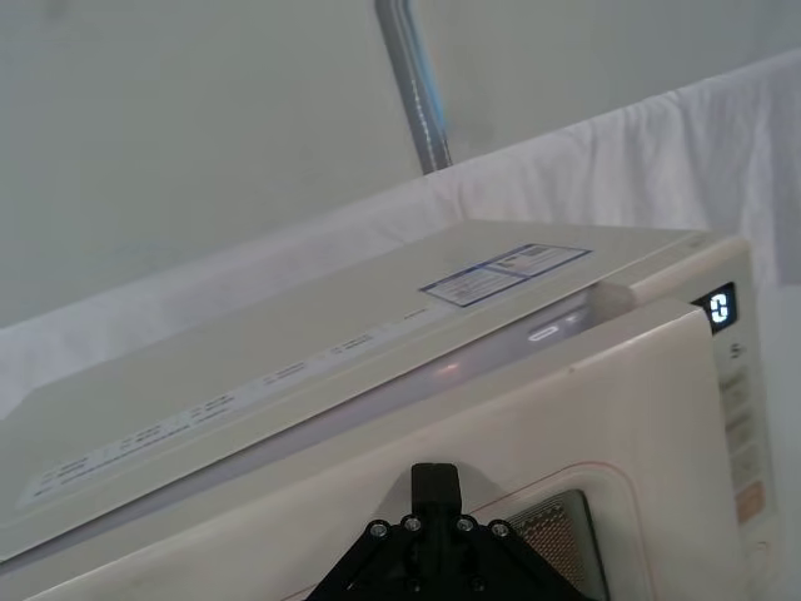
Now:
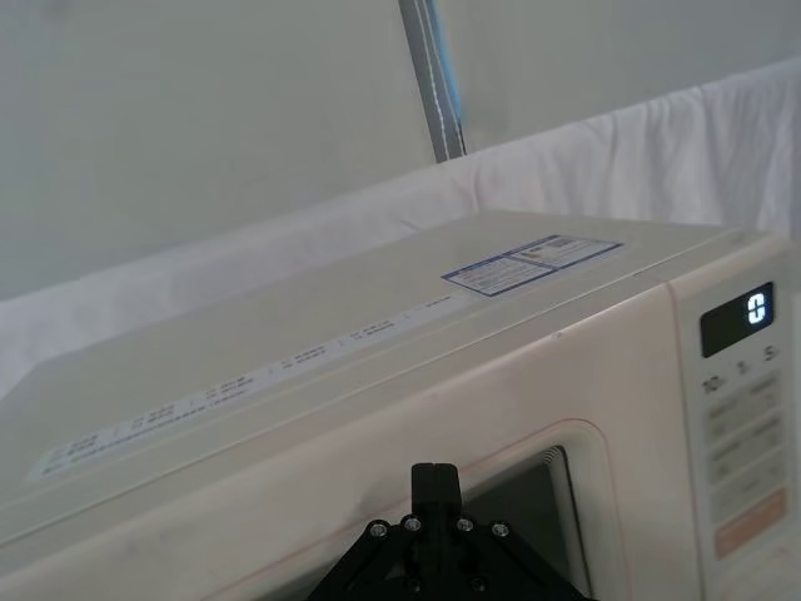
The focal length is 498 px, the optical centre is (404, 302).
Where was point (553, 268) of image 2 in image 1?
[525, 277]
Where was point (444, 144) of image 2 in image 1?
[431, 156]
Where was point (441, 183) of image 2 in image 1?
[424, 196]
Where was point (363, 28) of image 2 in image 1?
[345, 47]
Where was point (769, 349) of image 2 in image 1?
[735, 347]
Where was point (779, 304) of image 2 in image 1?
[741, 303]
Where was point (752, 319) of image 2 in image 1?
[716, 319]
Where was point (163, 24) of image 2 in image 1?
[149, 52]
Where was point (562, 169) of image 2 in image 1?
[544, 177]
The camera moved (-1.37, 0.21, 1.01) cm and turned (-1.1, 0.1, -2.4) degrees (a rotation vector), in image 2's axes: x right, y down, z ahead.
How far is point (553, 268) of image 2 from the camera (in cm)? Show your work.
In image 1: (525, 277)
Lens distortion: small
Corrected for the turn = (525, 277) rotated by (1.1, -0.1, 2.4) degrees = (525, 272)
Parallax in x = 525 - 553 = -28 px
Pixels from centre = 525 - 404 = 121 px
Depth = (focal length * move right - pixels from centre * move ahead) / parallax = (498 * (-1.37) - 121 * 1.01) / (-28) = (-682.26 - 122.21) / (-28) = -804.47 / (-28) = 28.7 cm
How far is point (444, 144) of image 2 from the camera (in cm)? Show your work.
In image 1: (431, 156)
Lens distortion: small
Corrected for the turn = (431, 156) rotated by (1.1, -0.1, 2.4) degrees = (437, 147)
Parallax in x = 437 - 444 = -7 px, too small to triangulate
Depth: about 80.4 cm
